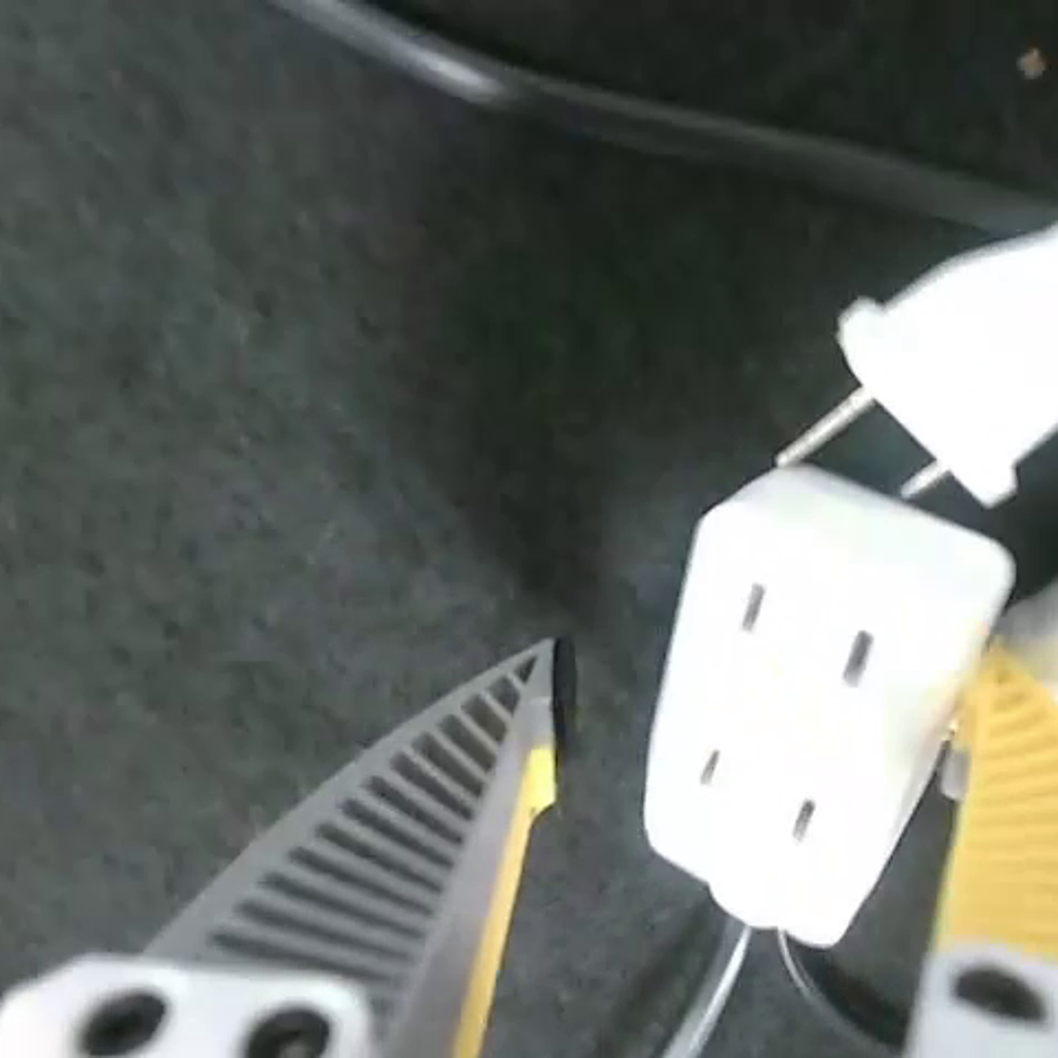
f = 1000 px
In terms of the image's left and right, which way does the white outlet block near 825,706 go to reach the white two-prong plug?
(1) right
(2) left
1
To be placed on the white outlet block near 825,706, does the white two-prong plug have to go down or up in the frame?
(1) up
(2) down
2
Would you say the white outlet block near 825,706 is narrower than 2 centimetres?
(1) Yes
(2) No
2
